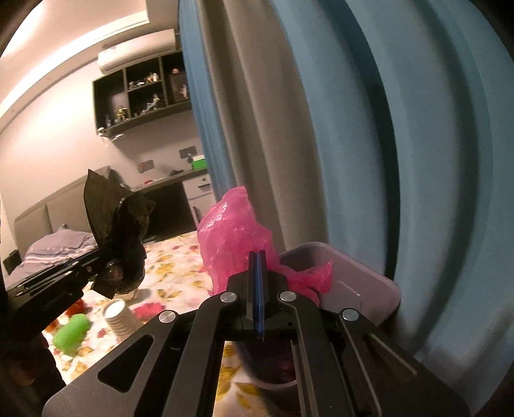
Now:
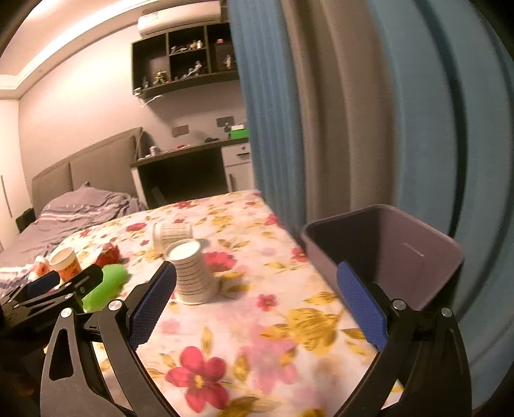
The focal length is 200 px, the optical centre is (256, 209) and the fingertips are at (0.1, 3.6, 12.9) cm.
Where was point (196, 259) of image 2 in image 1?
[121, 316]
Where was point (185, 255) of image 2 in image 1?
[114, 314]
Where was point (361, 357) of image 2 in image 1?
[247, 410]
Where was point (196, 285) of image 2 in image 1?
[126, 336]
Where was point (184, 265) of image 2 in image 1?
[114, 321]
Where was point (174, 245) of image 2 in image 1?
[108, 305]
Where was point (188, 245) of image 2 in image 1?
[116, 305]
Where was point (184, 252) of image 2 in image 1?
[114, 311]
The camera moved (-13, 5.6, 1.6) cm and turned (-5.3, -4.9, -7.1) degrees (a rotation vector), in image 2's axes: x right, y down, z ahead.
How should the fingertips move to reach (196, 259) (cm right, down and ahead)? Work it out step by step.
Same point in image 1: (121, 316)
Lens distortion: too large to triangulate
Depth ≈ 23.8 cm
Right of the camera ≈ -7.6 cm
Down from the camera ≈ 6.2 cm
From the fingertips = (right, down, depth) − fingertips = (-7.6, 6.2, 23.8) − (0.1, 3.6, 12.9) = (-7.7, 2.6, 10.9) cm
Would closing now pinch that exact spot? no
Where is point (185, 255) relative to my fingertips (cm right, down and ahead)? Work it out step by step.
Same point in image 1: (114, 314)
Lens distortion: too large to triangulate
Depth ≈ 23.3 cm
Right of the camera ≈ -8.8 cm
Down from the camera ≈ 5.7 cm
From the fingertips = (right, down, depth) − fingertips = (-8.8, 5.7, 23.3) − (0.1, 3.6, 12.9) = (-8.9, 2.1, 10.4) cm
Would closing now pinch that exact spot? no
